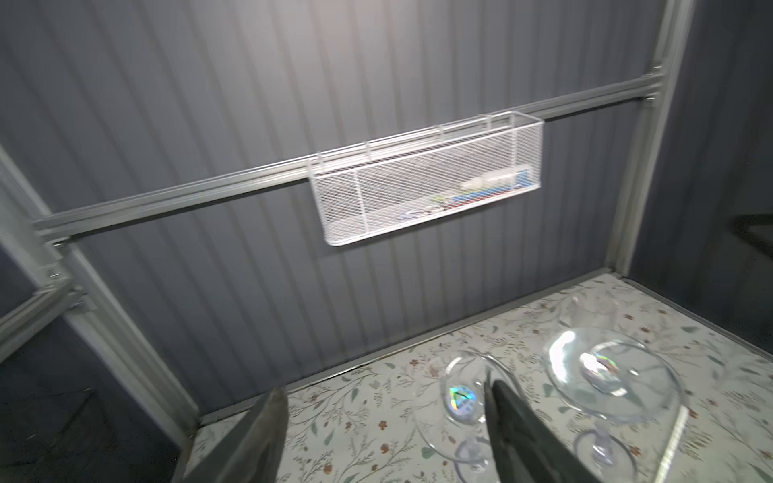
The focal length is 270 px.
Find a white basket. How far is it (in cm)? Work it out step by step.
Pixel: (385, 185)
Opposite edges: (316, 202), (541, 149)
Size in the image = sqrt((541 - 316)**2 + (202 - 149)**2) = 231 px
Physical size ~ 38.8 cm
Distance from the camera = focal length * physical size / size in the image = 270 * 38.8 / 231 = 45.4 cm
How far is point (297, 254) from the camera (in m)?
0.556
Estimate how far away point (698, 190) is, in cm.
59.3
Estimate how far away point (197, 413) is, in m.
0.639
